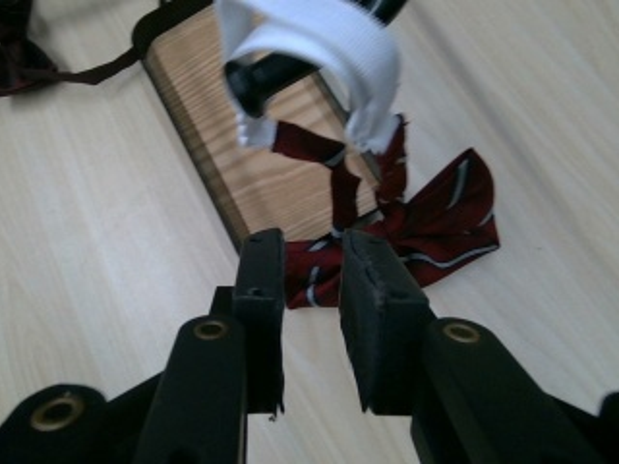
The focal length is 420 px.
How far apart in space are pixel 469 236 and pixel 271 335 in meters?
0.192

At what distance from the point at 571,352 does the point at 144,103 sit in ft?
1.051

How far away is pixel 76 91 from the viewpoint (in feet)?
1.011

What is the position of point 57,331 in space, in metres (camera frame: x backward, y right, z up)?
(-0.271, -0.172, -0.068)

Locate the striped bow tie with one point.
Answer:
[430, 227]

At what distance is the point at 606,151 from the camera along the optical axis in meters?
0.274

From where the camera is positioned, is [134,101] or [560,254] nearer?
[560,254]

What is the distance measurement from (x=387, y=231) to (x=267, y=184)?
0.089 metres

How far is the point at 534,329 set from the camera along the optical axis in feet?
0.838

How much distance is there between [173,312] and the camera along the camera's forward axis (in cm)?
26.9

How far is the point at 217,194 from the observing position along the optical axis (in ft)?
0.899

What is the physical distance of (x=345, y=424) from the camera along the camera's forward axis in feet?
0.817

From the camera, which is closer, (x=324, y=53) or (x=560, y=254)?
(x=324, y=53)

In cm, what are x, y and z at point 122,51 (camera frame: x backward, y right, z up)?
(-31.2, -14.5, 14.0)

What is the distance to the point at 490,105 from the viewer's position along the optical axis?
0.935 ft

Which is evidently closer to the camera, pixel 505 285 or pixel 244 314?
pixel 244 314

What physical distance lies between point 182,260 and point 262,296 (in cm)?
21.4

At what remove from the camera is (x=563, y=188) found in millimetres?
271
